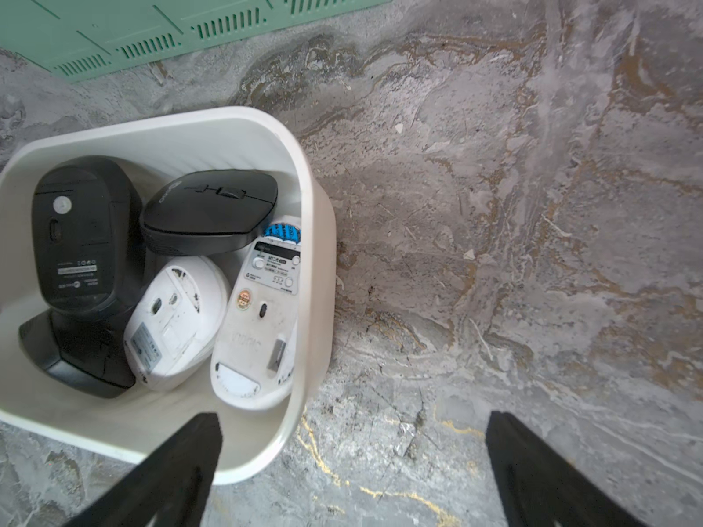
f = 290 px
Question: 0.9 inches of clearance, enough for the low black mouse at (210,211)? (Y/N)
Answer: N

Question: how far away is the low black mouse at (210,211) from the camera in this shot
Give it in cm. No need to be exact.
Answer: about 17 centimeters

